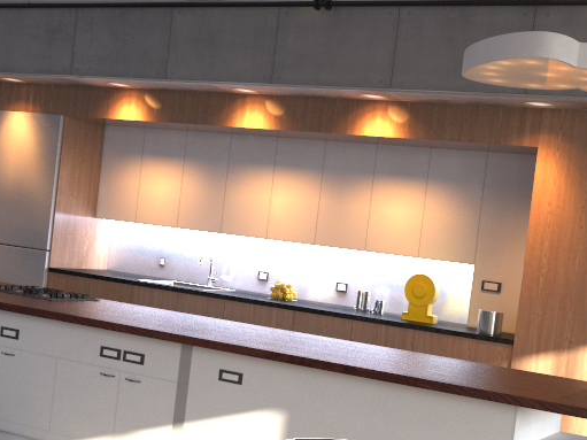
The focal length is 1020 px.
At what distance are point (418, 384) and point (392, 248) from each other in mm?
3234

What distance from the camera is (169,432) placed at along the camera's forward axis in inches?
240

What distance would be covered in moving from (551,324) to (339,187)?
2.35 m

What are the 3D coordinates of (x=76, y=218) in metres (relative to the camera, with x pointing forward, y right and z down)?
(9.72, -2.04, 0.00)

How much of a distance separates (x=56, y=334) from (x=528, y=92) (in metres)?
3.48

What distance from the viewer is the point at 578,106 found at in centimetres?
693

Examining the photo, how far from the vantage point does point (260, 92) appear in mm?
8285

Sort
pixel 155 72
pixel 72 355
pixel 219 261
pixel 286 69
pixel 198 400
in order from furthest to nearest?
1. pixel 219 261
2. pixel 155 72
3. pixel 286 69
4. pixel 72 355
5. pixel 198 400

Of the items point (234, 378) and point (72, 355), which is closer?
point (234, 378)

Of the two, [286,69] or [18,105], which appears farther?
[18,105]

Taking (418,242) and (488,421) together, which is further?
(418,242)

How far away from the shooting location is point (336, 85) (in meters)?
7.53

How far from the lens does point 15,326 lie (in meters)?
6.76

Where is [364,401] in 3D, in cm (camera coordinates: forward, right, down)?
(546, 39, 98)

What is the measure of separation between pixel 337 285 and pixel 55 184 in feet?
9.10

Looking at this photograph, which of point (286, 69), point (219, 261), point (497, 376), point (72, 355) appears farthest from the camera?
point (219, 261)

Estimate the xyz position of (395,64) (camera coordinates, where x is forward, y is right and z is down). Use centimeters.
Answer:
(730, 73, -110)

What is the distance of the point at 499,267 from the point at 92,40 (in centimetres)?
387

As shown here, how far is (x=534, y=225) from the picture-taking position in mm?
7191

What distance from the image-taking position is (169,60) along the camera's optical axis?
8306mm

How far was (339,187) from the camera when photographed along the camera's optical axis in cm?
863

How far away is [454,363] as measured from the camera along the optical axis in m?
6.01

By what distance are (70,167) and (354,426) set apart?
16.5 ft
